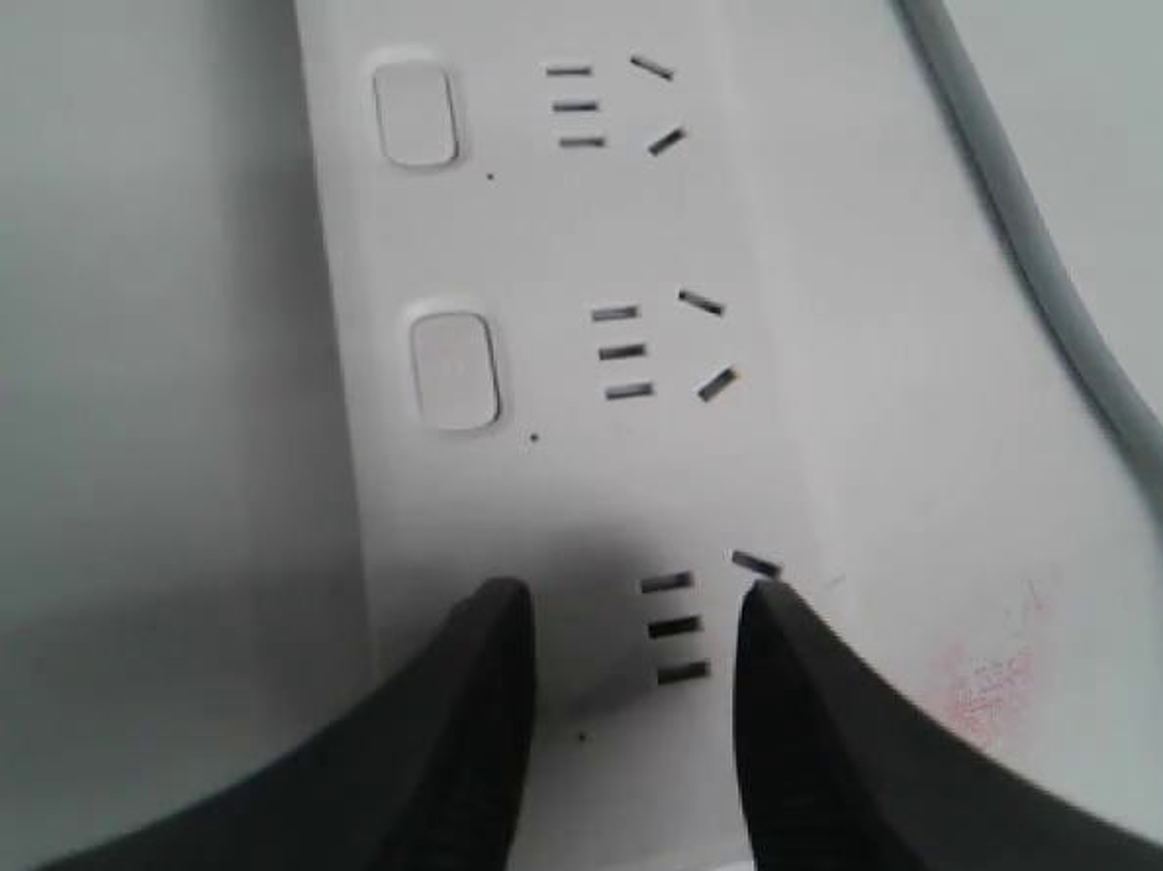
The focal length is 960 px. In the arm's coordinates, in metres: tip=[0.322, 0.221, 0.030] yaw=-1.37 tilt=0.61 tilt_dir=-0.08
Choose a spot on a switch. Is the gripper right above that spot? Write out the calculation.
Switch: pixel (412, 89)
Going straight down, the gripper lands at: (602, 692)
Offset right in the image ≈ -0.034 m
Offset up in the image ≈ 0.096 m
Image right, in the arm's axes = (cos(yaw), sin(yaw)) = (cos(-1.37), sin(-1.37)) = (0.199, -0.980)
Image up, in the arm's axes = (-sin(yaw), cos(yaw)) = (0.980, 0.199)
Move = offset right * image right + offset up * image up = -0.034 * (0.199, -0.980) + 0.096 * (0.980, 0.199) = (0.087, 0.052) m
New position = tip + move = (0.322, 0.221) + (0.087, 0.052) = (0.409, 0.273) m
Distance to move = sqrt(0.087^2 + 0.052^2) = 0.101 m
Lined up (within 0.02 m)? 0.101 >= 0.02, so no
